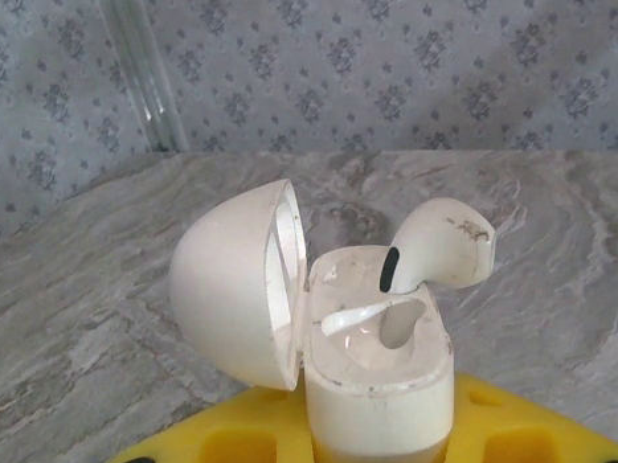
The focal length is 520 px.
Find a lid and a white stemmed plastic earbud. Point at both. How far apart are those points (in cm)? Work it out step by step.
Lid: at (238, 265), depth ≈ 6.0 cm
White stemmed plastic earbud: at (445, 244), depth ≈ 7.2 cm
Gap across the image ≈ 2.6 cm
Depth gap = 7.2 - 6.0 = 1.2 cm
Distance = √(gap across the image² + depth gap²) = √(2.6² + 1.2²) = 2.9 cm
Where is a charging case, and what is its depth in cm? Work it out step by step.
Pixel: (371, 347)
Opposite edges: (171, 296), (453, 365)
Size in the image = √((453 - 171)² + (365 - 296)²) = 290 px
True size ≈ 3.6 cm
Depth = focal length · true size / size in the image = 520 · 3.6 / 290 = 6.5 cm
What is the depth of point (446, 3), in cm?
58.9
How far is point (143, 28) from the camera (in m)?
0.720
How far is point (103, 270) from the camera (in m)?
0.464
